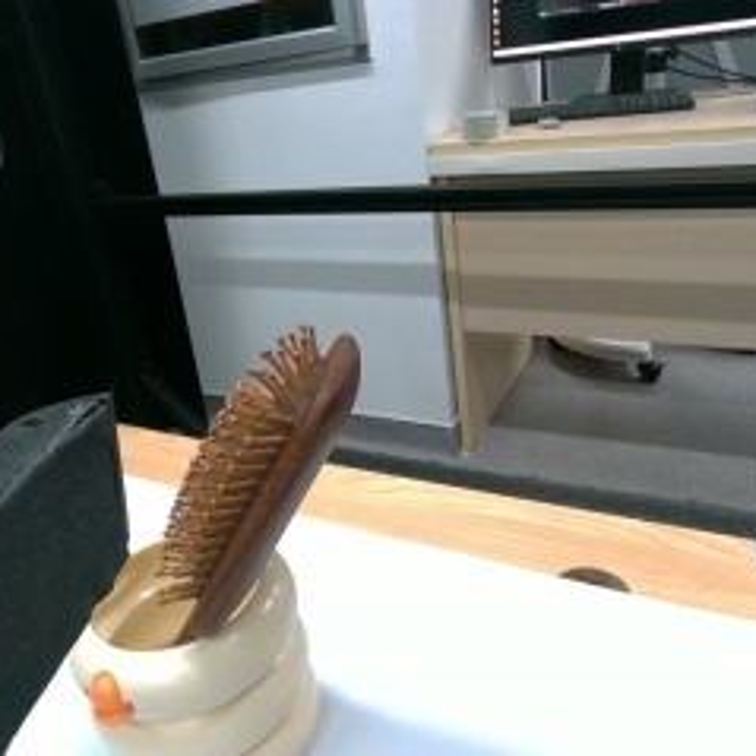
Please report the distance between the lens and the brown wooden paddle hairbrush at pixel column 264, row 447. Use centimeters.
23.8 centimeters
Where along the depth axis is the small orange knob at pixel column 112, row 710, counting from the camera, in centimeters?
26.8 centimeters
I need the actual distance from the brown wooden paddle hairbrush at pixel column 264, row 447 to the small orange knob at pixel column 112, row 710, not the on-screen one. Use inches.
5.0 inches
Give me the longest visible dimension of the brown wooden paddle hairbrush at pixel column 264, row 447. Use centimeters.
10.8 centimeters
